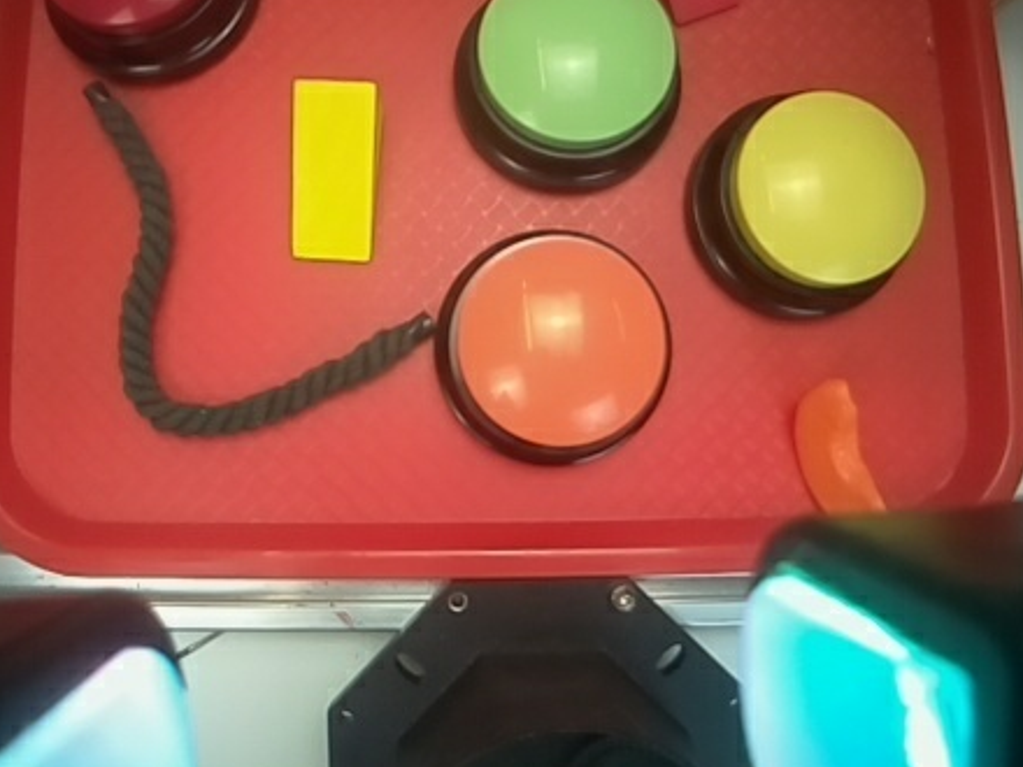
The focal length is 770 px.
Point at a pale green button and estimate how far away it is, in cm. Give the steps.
Pixel: (570, 56)
Edge pixels: (477, 52), (675, 52)
Size in the image = 675 - 477 = 198 px
Real size ≈ 7.1 cm
Distance = focal length * real size / size in the image = 770 * 7.1 / 198 = 27.6 cm
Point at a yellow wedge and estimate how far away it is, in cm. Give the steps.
Pixel: (335, 166)
Edge pixels: (334, 80), (334, 261)
Size in the image = 261 - 80 = 181 px
Real size ≈ 6.6 cm
Distance = focal length * real size / size in the image = 770 * 6.6 / 181 = 28.1 cm
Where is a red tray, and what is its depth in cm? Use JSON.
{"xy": [466, 505], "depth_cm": 28.9}
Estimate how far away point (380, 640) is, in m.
0.286
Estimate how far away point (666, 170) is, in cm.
30.0
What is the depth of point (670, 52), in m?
0.272
